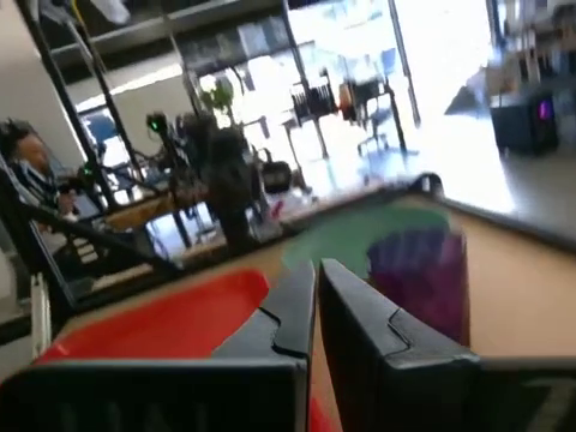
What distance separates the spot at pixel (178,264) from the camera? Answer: 85.9cm
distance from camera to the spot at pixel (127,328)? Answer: 68.0cm
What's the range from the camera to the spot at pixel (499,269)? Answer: 51.9cm
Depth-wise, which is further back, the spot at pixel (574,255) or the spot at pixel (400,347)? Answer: The spot at pixel (574,255)
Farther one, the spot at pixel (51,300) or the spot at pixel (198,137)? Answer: The spot at pixel (51,300)
